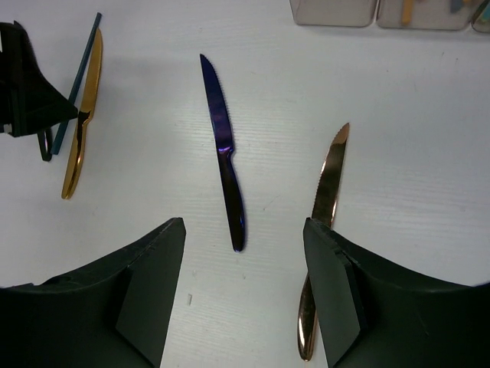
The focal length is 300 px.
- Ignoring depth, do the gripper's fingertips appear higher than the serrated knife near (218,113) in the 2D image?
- no
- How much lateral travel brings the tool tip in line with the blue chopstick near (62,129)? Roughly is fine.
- left by 227 mm
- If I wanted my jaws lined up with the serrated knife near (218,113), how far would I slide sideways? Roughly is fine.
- left by 26 mm
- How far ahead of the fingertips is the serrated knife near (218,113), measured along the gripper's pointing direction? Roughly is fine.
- 180 mm
